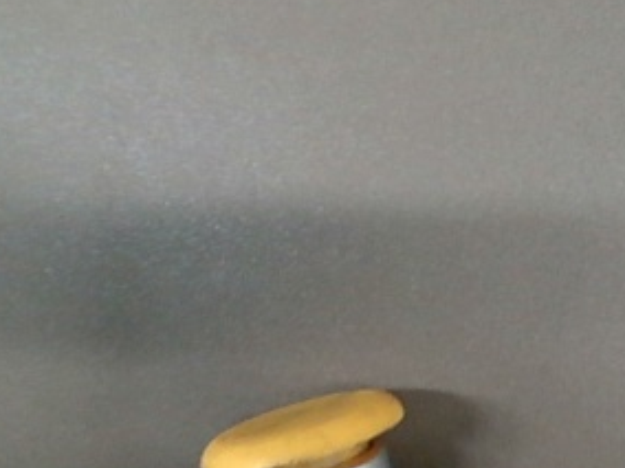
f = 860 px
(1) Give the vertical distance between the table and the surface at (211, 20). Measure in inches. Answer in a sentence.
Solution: Its height is 0.0 inches.
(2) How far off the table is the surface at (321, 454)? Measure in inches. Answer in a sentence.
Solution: Its height is 1.1 inches.
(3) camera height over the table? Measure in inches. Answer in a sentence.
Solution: It's 6.7 inches up.
